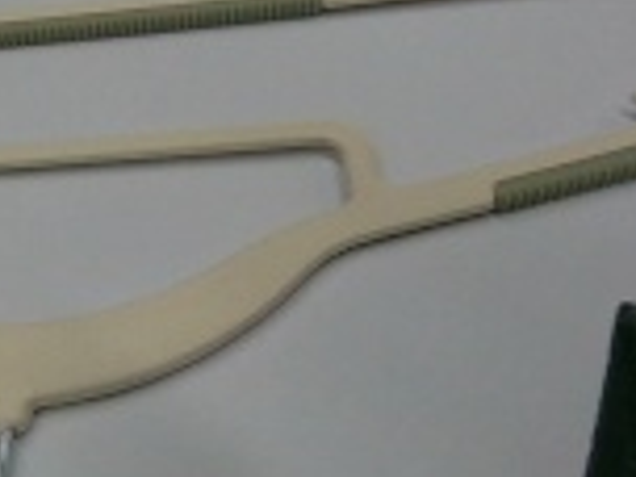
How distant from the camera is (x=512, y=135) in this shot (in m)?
0.215

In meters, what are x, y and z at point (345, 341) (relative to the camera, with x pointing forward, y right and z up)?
(0.177, 0.004, -0.020)

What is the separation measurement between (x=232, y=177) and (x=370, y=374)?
0.057 m

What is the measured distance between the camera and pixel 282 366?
17.2 centimetres

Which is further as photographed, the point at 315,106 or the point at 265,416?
the point at 315,106

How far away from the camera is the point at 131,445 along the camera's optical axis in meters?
0.159

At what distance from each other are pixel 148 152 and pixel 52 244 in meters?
0.033

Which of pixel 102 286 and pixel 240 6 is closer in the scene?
pixel 102 286

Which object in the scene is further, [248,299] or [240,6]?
[240,6]

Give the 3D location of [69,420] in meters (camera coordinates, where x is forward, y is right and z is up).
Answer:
(0.161, -0.046, -0.034)

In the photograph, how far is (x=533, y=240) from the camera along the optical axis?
195mm

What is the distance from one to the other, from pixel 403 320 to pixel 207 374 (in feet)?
0.128

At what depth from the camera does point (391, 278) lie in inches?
7.36

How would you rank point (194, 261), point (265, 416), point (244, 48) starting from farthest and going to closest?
point (244, 48), point (194, 261), point (265, 416)

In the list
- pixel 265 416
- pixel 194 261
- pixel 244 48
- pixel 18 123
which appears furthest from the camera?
pixel 244 48

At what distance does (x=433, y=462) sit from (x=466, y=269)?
43 millimetres

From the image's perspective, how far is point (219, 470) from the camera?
157 millimetres

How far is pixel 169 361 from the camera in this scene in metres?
0.168

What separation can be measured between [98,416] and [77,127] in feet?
0.262

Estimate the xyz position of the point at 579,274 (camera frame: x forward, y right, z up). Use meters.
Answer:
(0.190, 0.049, -0.007)

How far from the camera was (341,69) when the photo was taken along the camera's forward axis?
0.229 meters

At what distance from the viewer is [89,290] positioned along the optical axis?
0.181 meters

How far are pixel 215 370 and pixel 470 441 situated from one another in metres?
0.046
